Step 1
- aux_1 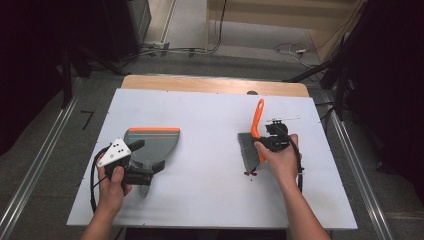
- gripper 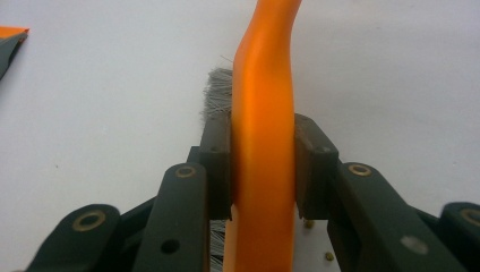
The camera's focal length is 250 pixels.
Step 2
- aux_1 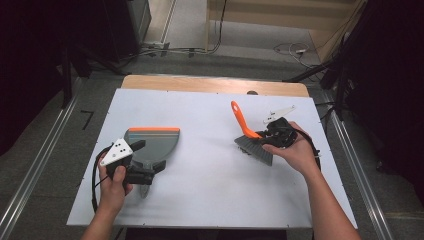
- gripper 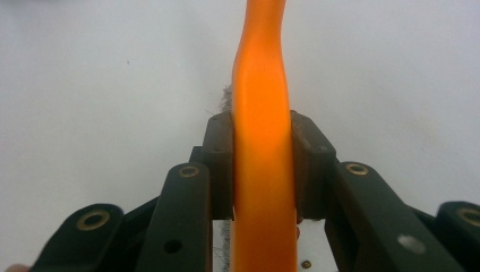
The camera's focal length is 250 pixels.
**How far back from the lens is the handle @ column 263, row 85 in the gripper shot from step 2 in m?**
0.083 meters

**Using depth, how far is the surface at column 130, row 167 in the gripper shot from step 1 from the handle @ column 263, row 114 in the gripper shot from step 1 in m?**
0.116 meters

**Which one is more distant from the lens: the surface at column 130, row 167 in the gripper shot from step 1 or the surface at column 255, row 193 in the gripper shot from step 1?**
the surface at column 130, row 167 in the gripper shot from step 1

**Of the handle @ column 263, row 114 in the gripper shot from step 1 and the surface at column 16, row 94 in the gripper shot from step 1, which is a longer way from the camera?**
the surface at column 16, row 94 in the gripper shot from step 1

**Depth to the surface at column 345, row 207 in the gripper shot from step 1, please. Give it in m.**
0.065 meters

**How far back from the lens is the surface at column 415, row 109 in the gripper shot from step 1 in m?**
0.126 meters

